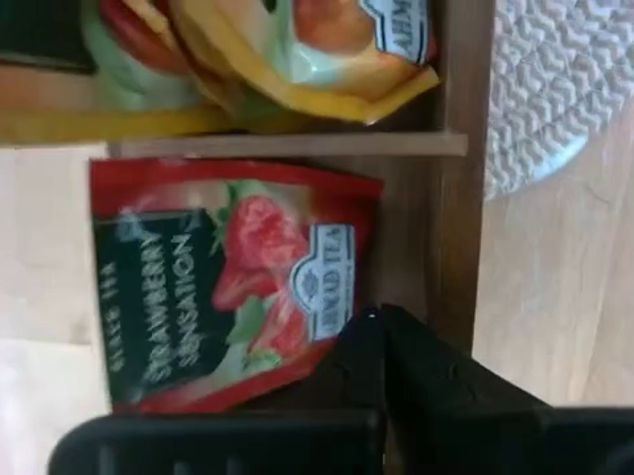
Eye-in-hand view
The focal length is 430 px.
What's the range from the camera to the surface at (447, 325), in centimeters? Tell me briefly.
10 centimetres from the camera.
Would you say the red tea sachet at (227, 279) lies more than 5 centimetres from where the camera is? (Y/N)
Y.
Say the depth of the surface at (337, 316). Measure in centimeters. Answer in a sentence.
I'd say 11 centimetres.
